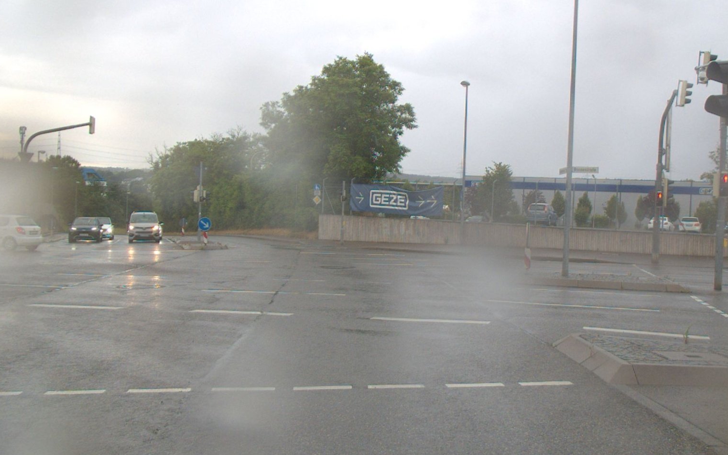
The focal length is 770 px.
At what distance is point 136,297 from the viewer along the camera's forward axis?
15.0 meters

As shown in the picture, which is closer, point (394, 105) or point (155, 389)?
point (155, 389)

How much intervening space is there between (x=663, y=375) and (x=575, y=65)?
44.6ft

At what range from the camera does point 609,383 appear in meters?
7.15

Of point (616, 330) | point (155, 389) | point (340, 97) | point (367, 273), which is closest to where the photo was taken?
point (155, 389)

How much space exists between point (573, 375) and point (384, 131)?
41.3m

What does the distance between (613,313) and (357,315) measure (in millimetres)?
4356

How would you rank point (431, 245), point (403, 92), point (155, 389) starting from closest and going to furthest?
point (155, 389), point (431, 245), point (403, 92)

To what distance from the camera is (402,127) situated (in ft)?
165

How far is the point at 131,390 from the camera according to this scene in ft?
22.8

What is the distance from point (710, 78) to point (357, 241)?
38.7m

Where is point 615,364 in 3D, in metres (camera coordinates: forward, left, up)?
(7.52, -2.47, -1.29)

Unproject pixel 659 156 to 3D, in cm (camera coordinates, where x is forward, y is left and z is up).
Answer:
(3074, -1200, 275)

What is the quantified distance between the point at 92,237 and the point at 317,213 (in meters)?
13.6

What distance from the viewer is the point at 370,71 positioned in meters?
48.1

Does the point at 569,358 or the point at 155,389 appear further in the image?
the point at 569,358

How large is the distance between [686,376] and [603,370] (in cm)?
77

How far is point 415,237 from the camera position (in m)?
41.8

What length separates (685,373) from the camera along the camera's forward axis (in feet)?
24.0

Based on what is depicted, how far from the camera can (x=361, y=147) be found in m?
47.9

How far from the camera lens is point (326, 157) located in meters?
51.8

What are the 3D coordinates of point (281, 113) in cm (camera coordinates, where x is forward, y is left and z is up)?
(5885, 625, 821)

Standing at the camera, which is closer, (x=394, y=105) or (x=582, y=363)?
(x=582, y=363)
